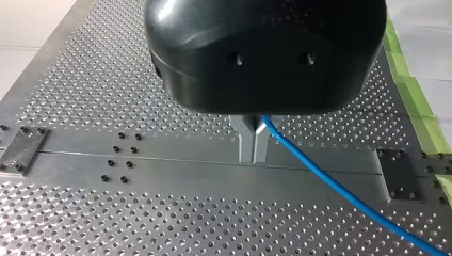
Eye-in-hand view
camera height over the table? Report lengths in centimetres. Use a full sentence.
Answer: The lens's height over the table is 43.9 cm.
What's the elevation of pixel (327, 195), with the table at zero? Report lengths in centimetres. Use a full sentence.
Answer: Pixel (327, 195) is 0.0 cm above the table.
